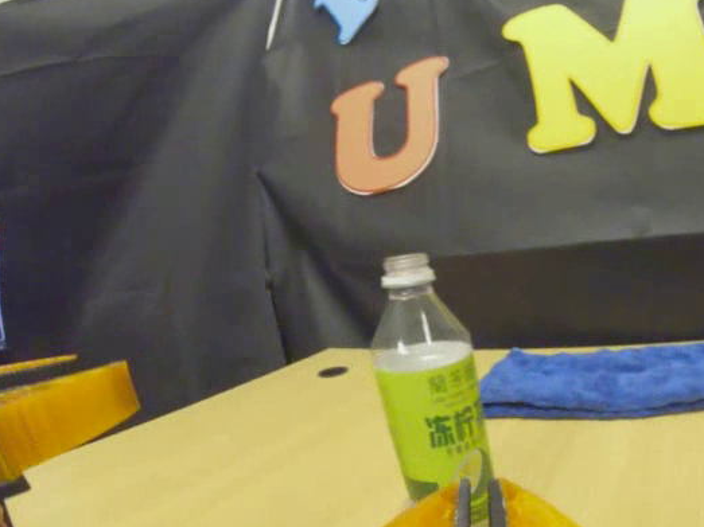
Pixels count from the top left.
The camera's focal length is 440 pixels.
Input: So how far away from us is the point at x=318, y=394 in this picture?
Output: 64cm.
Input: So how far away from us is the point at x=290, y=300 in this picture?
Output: 103cm.
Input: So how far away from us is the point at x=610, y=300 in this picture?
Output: 54cm.
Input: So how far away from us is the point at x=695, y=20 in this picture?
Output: 39cm.
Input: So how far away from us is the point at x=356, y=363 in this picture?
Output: 79cm.
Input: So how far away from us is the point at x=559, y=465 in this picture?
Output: 29cm.
